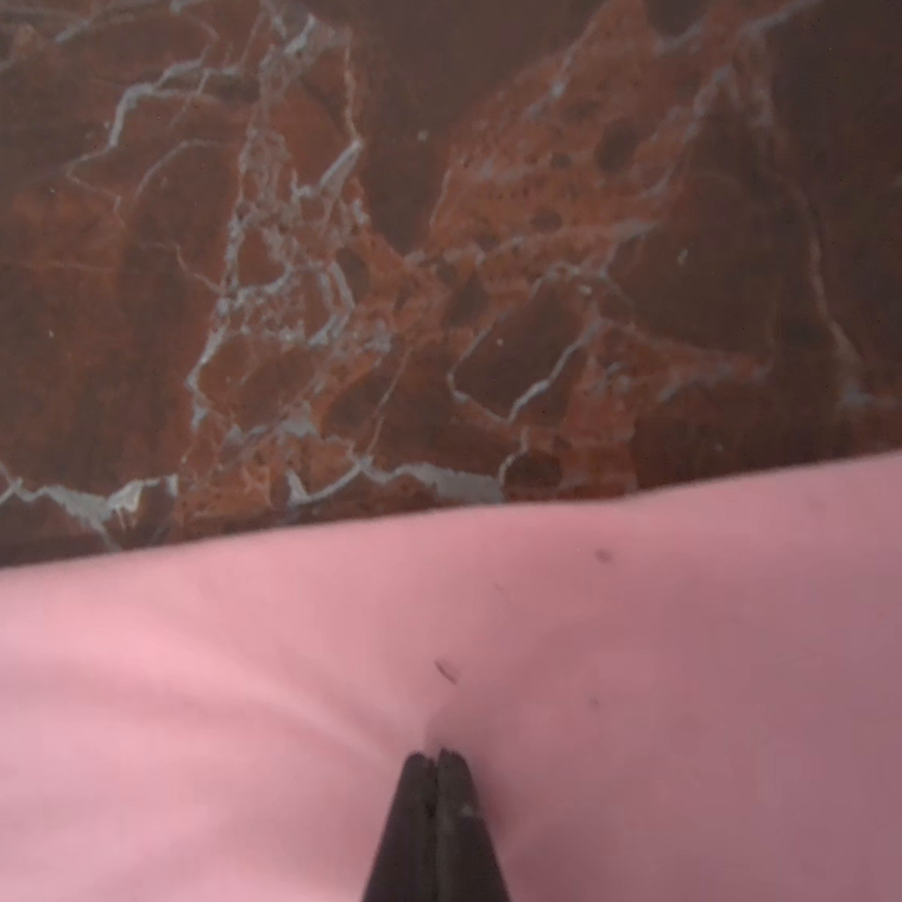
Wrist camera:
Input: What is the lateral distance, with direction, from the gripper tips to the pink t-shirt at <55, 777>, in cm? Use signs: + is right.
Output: -8.0
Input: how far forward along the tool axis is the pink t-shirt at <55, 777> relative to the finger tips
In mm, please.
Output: 15
